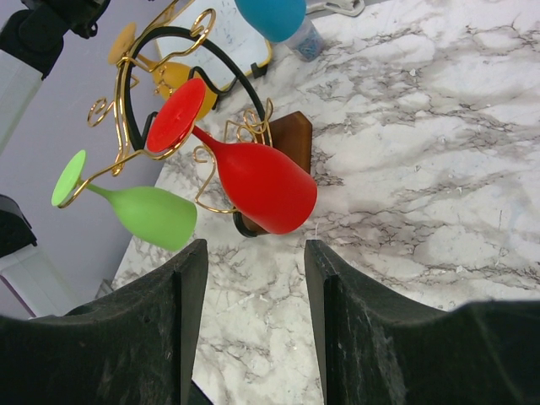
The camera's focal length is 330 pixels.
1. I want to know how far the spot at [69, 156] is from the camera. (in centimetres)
75.0 cm.
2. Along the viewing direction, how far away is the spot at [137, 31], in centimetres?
Roughly 79.4 cm.
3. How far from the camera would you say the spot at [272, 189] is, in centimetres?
The camera is 32.9 cm from the spot at [272, 189].
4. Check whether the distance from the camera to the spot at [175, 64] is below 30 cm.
No.
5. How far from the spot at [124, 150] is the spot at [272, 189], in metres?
Roughly 0.164 m.
